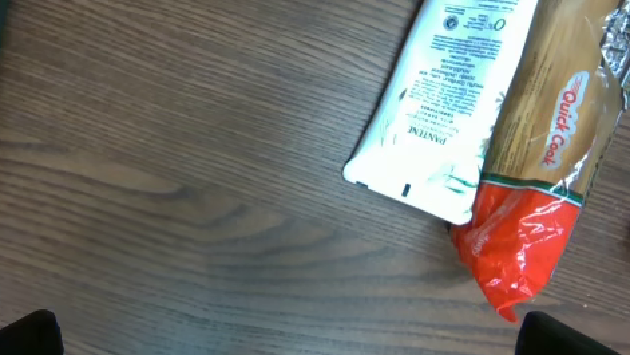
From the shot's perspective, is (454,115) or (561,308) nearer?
(454,115)

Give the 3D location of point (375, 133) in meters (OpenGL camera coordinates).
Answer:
(0.035, 0.026, -0.260)

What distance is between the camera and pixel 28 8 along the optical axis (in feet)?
0.84

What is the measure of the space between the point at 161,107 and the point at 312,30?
10.5 centimetres

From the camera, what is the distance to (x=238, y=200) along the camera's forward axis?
0.27m

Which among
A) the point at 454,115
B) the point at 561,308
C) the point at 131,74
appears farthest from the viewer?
the point at 561,308

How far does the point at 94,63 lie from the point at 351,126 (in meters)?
0.17

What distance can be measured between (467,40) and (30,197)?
0.28 meters

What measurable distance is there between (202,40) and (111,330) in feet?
0.64

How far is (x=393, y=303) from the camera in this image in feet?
0.91

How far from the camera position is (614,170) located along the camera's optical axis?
11.08 inches

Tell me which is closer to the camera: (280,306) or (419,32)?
(419,32)

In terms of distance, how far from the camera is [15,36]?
258 mm

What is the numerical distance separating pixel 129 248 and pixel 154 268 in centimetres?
2.1

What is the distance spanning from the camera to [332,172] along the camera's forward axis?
0.27 meters

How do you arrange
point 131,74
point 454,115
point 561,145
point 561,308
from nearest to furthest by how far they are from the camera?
point 561,145, point 454,115, point 131,74, point 561,308

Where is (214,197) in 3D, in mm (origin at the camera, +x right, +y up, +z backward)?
(-63, -13, -269)

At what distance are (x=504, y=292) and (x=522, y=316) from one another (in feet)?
0.26

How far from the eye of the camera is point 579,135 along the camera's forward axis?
8.66 inches

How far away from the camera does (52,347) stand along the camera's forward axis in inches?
3.46

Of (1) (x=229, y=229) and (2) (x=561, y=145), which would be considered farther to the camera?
(1) (x=229, y=229)

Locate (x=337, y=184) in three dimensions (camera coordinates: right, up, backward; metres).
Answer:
(0.013, -0.004, -0.273)

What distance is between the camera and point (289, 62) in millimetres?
268
